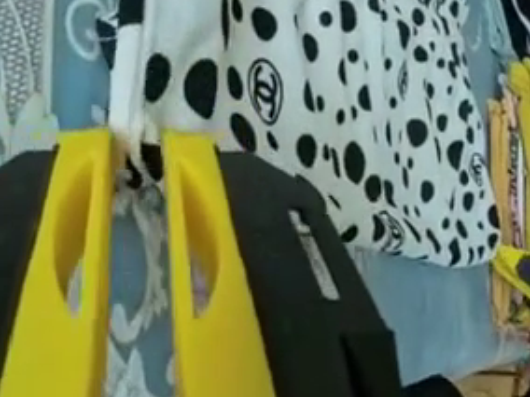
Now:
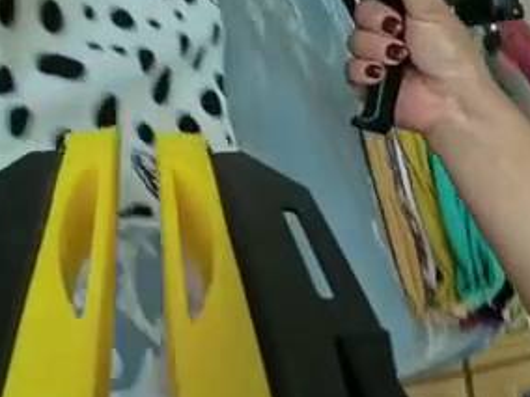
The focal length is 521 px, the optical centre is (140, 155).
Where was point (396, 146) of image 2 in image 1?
[518, 148]
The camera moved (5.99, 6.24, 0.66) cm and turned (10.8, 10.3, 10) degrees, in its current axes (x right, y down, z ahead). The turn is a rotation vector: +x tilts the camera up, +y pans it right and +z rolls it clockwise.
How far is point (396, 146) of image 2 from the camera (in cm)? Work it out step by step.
In image 1: (518, 148)
Lens distortion: too large to triangulate
Estimated depth ≈ 93.1 cm
